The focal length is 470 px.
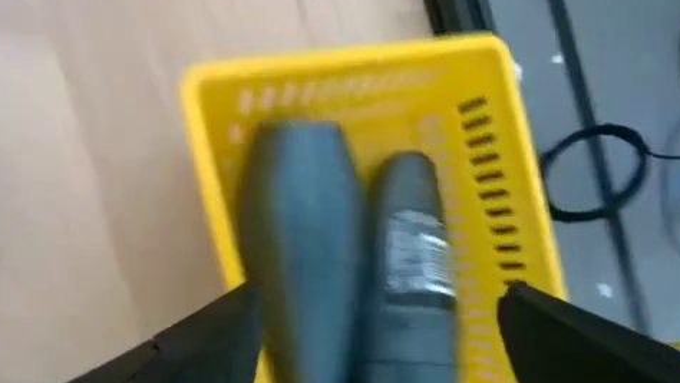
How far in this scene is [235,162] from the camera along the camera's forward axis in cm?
15.3

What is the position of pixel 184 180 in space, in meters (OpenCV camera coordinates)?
(-0.059, -0.004, 0.176)

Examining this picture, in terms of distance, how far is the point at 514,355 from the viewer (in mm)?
98

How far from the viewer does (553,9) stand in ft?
4.72

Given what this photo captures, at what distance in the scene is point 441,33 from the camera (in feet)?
0.74

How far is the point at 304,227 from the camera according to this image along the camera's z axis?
5.47 inches

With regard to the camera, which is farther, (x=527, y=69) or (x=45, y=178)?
(x=527, y=69)

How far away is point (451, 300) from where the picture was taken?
16.2cm

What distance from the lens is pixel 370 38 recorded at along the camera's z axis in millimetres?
216

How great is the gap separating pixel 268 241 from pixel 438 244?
6.2 cm

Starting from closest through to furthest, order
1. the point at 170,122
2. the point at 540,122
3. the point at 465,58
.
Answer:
the point at 465,58, the point at 170,122, the point at 540,122

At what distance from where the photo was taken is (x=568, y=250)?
1330 mm

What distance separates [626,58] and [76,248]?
69.90 inches

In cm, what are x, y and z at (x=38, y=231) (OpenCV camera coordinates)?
(-10.2, 1.4, 15.5)

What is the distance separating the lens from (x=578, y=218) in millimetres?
1196

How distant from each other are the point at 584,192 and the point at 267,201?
1.43m

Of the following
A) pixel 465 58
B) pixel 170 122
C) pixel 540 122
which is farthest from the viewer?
pixel 540 122

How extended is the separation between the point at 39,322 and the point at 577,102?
154.7cm

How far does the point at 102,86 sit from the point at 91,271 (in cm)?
6.6

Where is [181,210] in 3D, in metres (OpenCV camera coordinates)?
(-0.059, 0.007, 0.174)

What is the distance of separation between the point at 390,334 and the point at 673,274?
1718 mm

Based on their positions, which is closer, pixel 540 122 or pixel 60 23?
pixel 60 23

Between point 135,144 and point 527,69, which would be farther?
point 527,69
